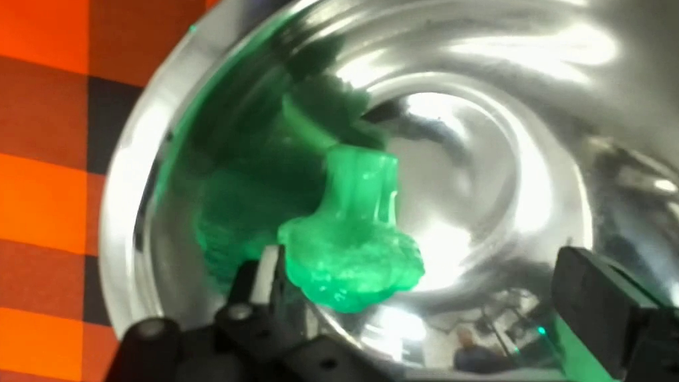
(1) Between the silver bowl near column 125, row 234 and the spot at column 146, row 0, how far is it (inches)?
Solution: About 3.5 in.
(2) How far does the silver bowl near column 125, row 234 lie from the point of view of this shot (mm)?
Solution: The depth is 126 mm.
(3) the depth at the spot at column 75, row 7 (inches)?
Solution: The camera is 6.7 in from the spot at column 75, row 7.
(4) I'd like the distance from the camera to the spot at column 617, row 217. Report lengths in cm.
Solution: It's roughly 17.1 cm from the lens.
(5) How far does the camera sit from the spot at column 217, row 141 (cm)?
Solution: Approximately 13.8 cm.
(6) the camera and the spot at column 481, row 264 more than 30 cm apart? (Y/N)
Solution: N
